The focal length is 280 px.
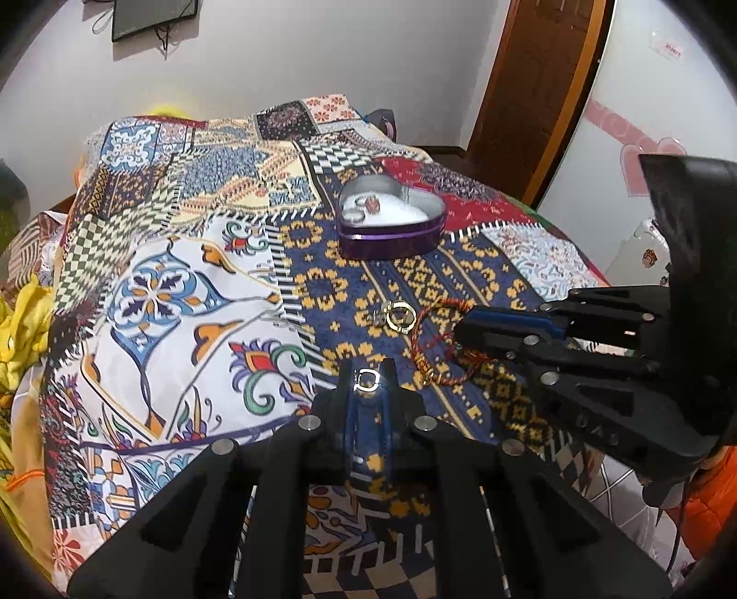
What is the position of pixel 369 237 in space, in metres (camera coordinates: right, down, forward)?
(0.000, -0.046, 0.217)

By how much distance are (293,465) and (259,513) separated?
0.058 ft

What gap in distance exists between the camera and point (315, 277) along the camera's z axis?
215 millimetres

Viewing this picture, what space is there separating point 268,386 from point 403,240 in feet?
0.495

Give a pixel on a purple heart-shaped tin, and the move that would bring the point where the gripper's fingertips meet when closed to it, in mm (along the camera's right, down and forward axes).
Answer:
[391, 231], offset (17, -86, 84)

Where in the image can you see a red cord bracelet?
[444,341]

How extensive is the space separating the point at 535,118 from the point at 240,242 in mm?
1914

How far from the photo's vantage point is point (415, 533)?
0.092 metres

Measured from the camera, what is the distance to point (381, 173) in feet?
1.096

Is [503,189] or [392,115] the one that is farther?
[503,189]

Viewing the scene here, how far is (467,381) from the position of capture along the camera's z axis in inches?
6.31

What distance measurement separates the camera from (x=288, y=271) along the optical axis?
0.218 meters

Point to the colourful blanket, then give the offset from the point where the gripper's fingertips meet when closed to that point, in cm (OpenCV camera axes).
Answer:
(184, 277), offset (-13.1, -4.9, 4.0)

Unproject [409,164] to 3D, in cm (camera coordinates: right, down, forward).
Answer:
(5.6, -18.6, 36.3)

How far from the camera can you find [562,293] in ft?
0.701

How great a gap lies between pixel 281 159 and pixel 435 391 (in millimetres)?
329

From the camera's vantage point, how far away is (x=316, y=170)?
0.330m

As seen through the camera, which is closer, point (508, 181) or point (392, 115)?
point (392, 115)

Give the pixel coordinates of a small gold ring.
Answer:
[368, 380]

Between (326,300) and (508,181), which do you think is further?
(508,181)

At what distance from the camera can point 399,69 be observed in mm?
1278
